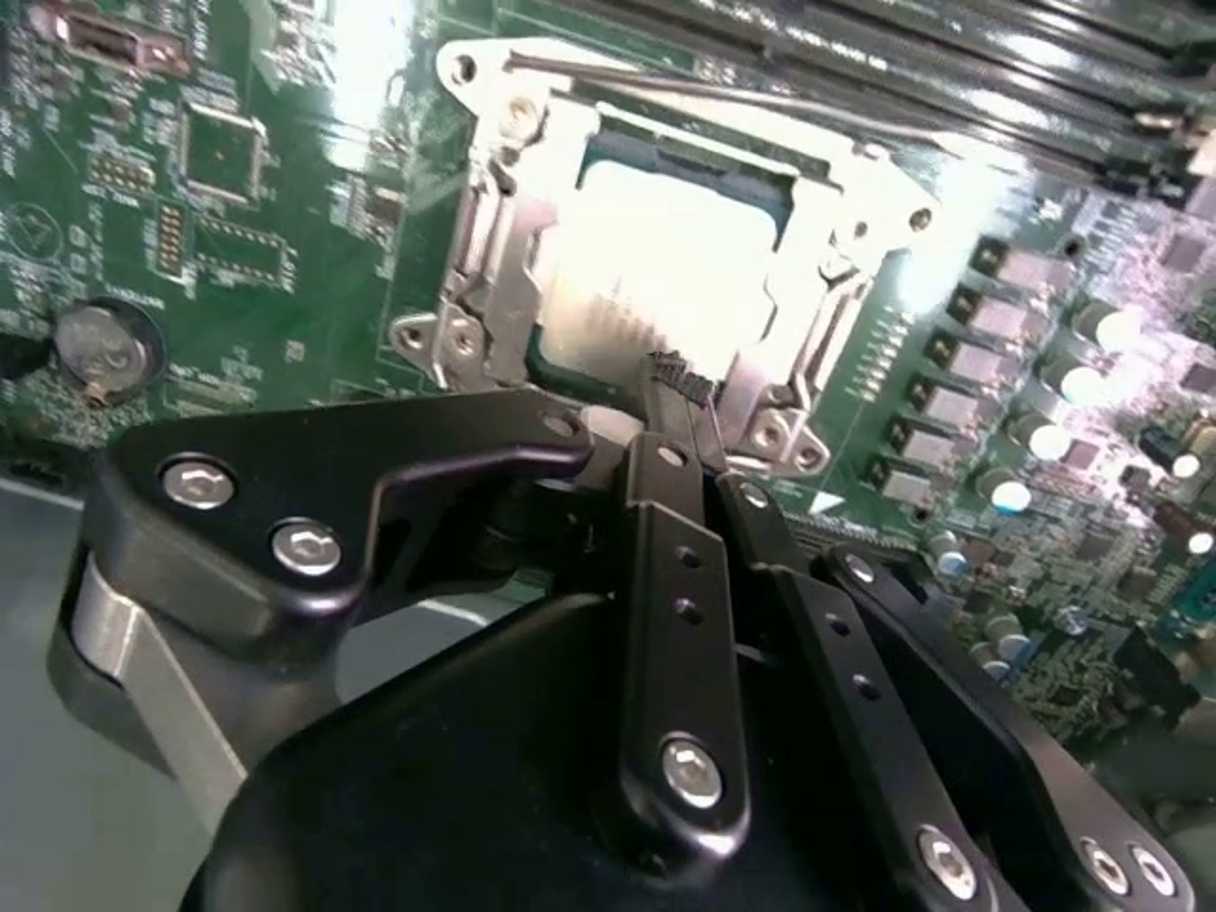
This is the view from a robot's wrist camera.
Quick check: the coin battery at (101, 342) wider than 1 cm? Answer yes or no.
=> yes
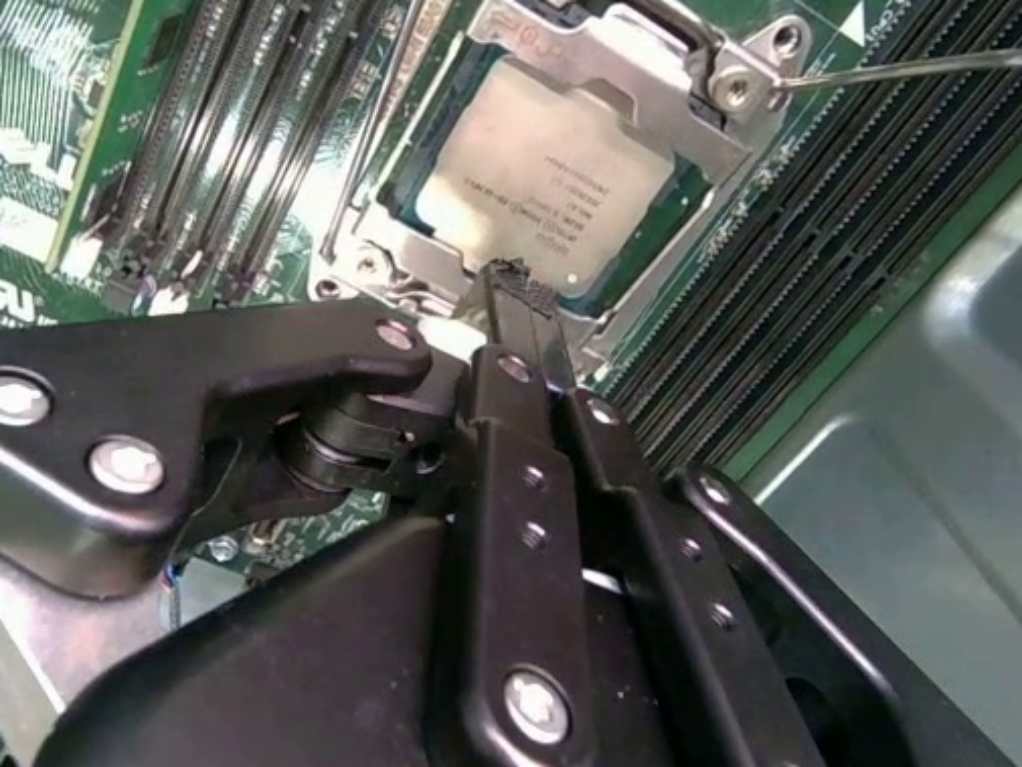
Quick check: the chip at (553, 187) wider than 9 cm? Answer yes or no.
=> no
